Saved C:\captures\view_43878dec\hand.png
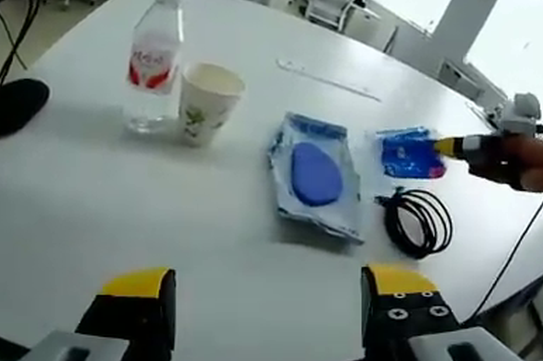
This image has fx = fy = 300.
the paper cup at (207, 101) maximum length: 4in
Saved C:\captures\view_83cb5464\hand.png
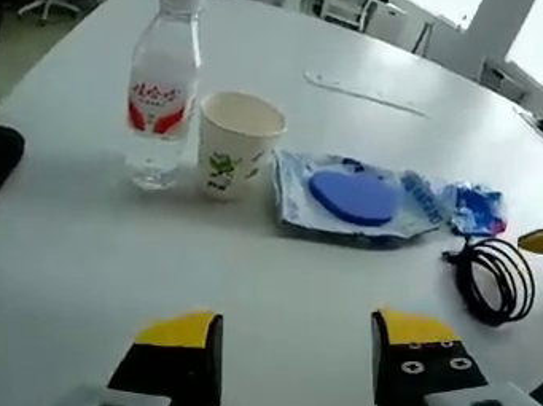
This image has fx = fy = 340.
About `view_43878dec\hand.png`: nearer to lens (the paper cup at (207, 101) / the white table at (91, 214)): the white table
